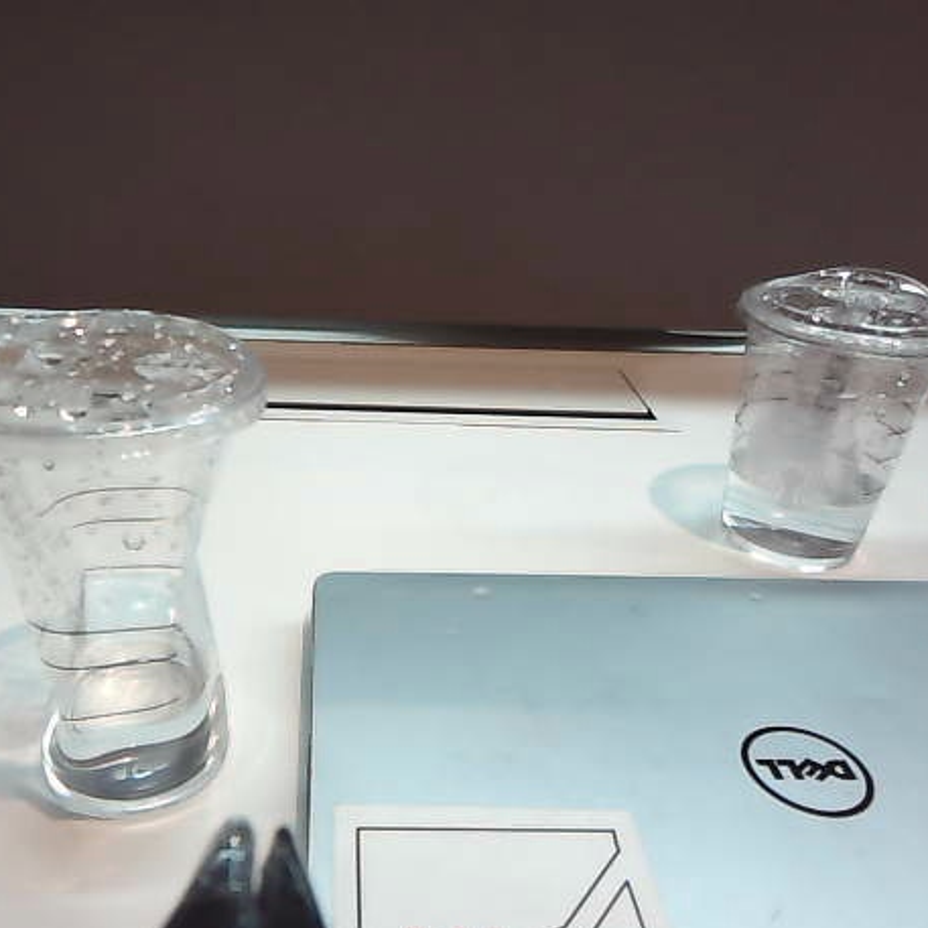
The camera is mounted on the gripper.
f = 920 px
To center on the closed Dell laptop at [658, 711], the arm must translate right.
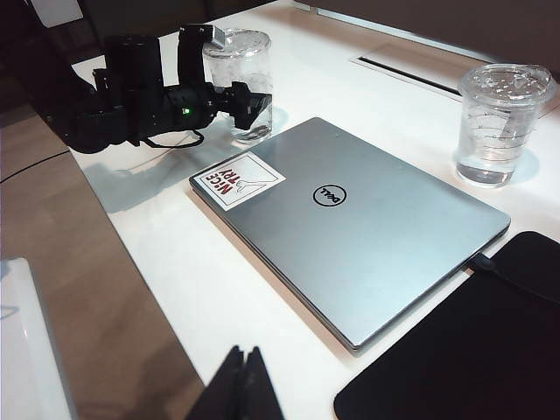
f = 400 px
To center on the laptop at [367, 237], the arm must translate right.
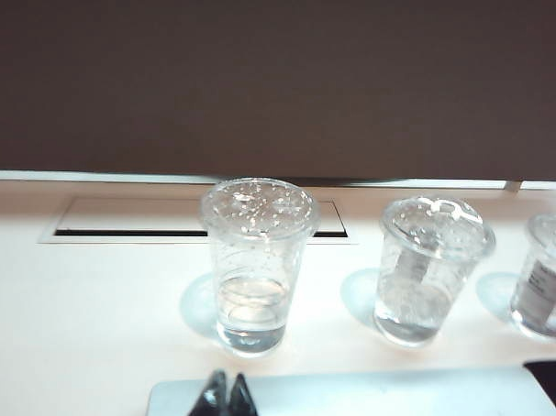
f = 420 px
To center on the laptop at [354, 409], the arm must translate right.
